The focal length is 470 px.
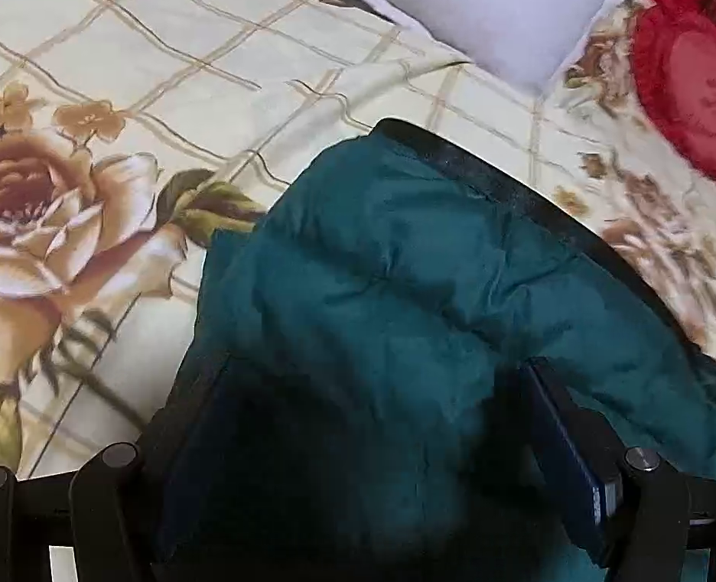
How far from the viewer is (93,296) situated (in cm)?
21.1

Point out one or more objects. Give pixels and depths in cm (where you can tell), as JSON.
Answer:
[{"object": "teal puffer jacket", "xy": [423, 286]}, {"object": "floral bed sheet", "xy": [79, 56], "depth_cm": 28.1}]

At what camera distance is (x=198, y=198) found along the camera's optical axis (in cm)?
25.4

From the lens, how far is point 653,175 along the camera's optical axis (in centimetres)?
54.5

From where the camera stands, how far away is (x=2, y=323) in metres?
0.18

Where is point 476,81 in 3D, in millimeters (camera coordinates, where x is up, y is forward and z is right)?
(235, 481, 133)

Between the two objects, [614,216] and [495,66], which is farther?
[495,66]

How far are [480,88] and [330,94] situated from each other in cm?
21.9

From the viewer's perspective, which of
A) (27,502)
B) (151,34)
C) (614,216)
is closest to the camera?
(27,502)

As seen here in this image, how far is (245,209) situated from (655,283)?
38.2 cm

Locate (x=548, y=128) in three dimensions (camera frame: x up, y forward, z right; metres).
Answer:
(0.183, 0.481, 0.217)

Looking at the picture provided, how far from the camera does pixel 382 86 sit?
1.261 feet

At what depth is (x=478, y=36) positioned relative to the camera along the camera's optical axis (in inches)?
19.90

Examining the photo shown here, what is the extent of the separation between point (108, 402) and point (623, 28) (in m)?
0.99

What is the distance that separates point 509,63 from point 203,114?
405 millimetres

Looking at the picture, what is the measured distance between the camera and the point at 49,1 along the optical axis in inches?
11.05

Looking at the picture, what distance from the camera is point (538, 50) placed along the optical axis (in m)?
0.52

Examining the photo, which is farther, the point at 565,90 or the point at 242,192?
the point at 565,90
